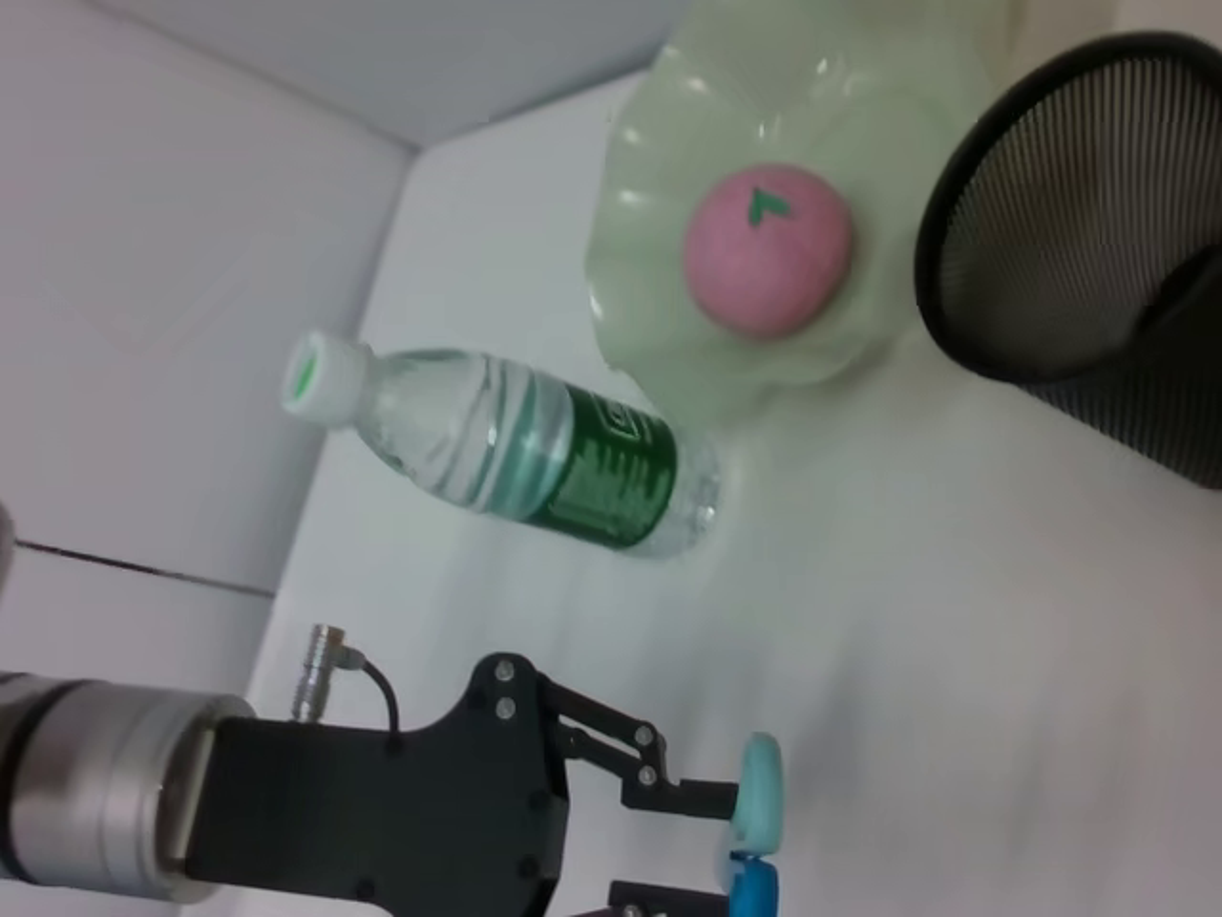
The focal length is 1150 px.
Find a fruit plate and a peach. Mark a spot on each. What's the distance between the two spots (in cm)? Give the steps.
Fruit plate: pixel (841, 115), depth ≈ 48.5 cm
Peach: pixel (768, 251), depth ≈ 42.7 cm
Gap in the image plane ≈ 7.6 cm
Depth gap = 48.5 - 42.7 = 5.8 cm
Straight-line distance = √(gap in the image plane² + depth gap²) = √(7.6² + 5.8²) = 9.6 cm
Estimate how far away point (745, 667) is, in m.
0.44
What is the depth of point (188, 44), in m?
0.77
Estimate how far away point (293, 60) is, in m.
0.76
